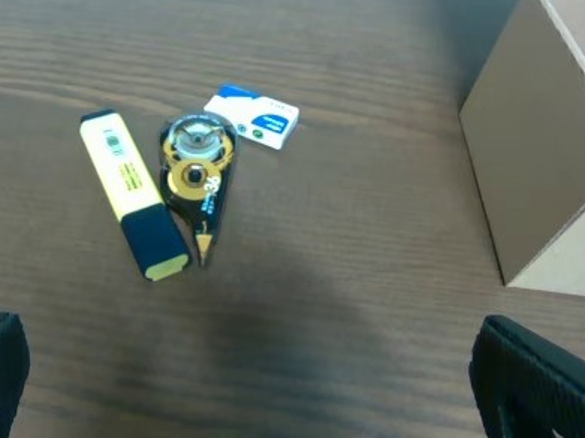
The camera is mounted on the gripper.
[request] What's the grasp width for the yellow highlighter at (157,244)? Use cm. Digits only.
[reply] 2.3
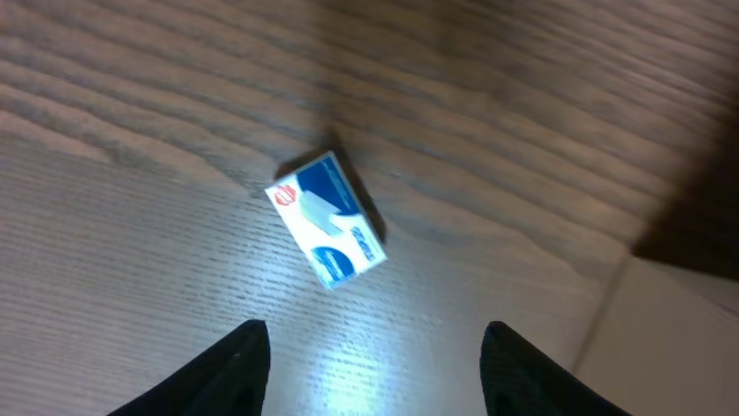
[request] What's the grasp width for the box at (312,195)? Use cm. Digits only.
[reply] 3.1
